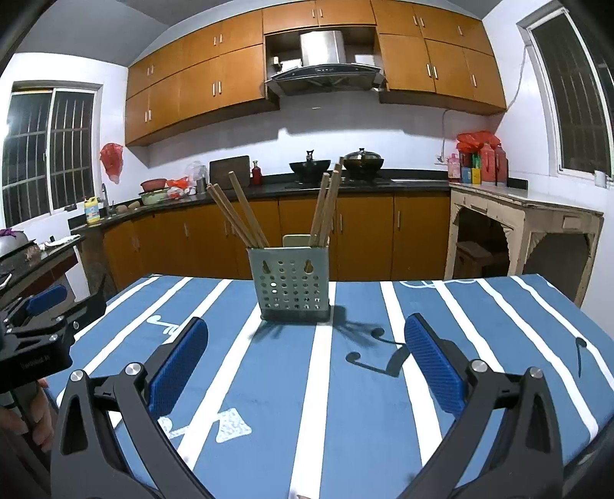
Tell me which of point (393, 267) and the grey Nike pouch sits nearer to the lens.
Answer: Not visible.
